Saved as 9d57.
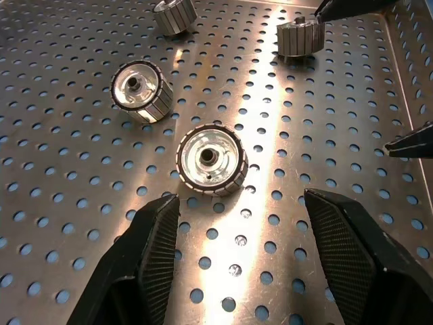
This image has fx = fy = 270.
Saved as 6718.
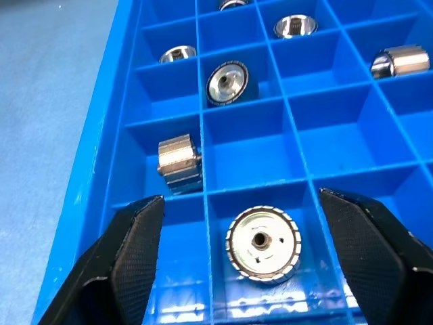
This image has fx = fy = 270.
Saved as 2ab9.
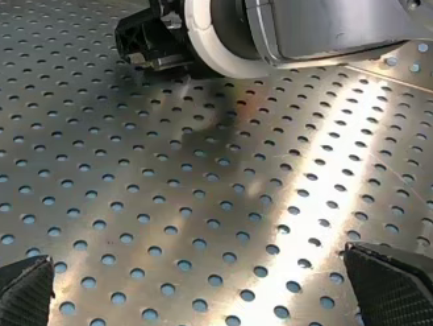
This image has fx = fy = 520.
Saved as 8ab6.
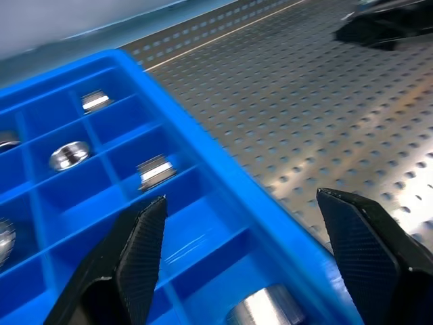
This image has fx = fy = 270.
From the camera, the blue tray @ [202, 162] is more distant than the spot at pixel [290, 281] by 34 millimeters.
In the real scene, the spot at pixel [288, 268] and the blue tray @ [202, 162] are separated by 73 millimeters, point to point.
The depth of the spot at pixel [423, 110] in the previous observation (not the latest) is 340 millimeters.
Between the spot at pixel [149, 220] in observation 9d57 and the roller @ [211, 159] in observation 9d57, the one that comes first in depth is the spot at pixel [149, 220] in observation 9d57.
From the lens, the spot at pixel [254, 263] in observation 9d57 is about 130 millimeters away.
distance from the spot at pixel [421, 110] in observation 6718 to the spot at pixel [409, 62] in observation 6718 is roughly 36 millimeters
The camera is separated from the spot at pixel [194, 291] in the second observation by 147 millimeters.
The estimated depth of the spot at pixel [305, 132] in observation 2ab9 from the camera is 306 millimeters.
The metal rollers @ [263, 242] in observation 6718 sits 143 millimeters from the camera.
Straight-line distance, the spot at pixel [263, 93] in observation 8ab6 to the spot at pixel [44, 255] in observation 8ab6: 254 millimeters.
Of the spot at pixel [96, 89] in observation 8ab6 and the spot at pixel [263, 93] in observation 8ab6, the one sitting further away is the spot at pixel [263, 93] in observation 8ab6.
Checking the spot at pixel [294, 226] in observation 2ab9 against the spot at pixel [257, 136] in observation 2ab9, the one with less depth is the spot at pixel [294, 226] in observation 2ab9.
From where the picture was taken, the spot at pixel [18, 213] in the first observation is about 148 millimeters away.
